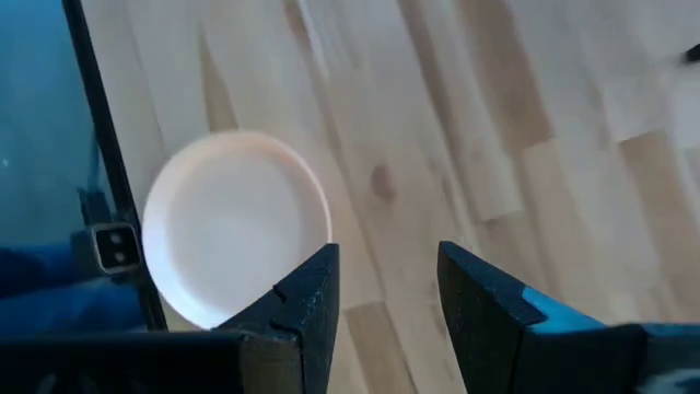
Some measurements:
The camera is separated from pixel (483, 104) by 309mm.
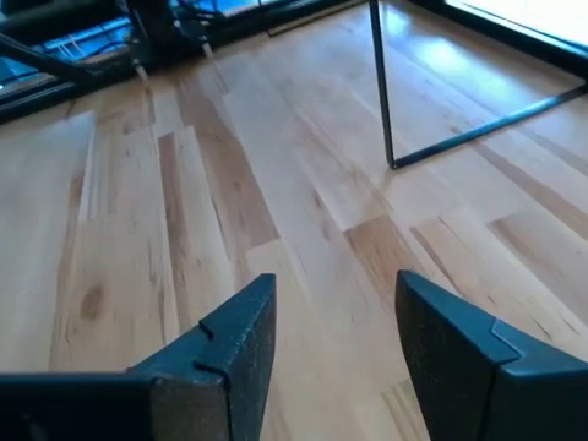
The camera is separated from pixel (10, 113) by 607mm.
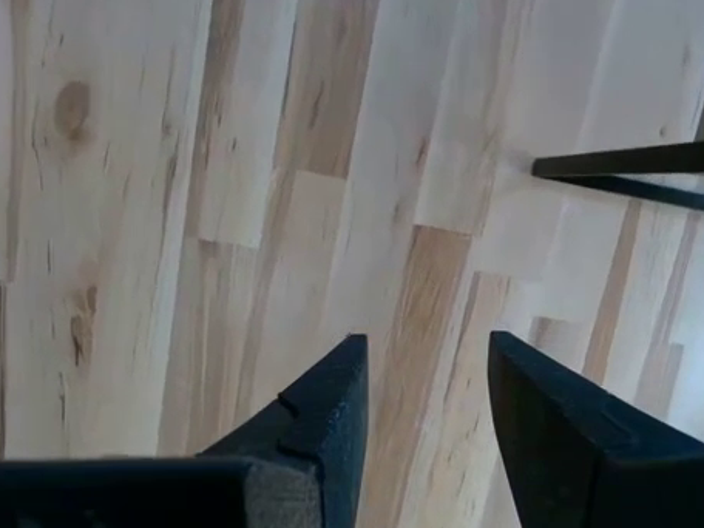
The camera is separated from pixel (67, 337) by 305mm.
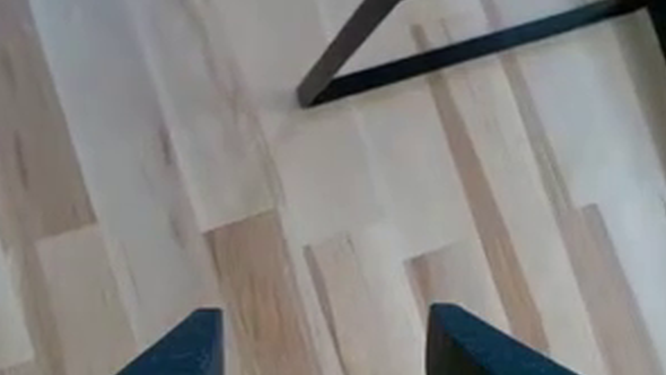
The camera is separated from pixel (77, 107) by 333mm.
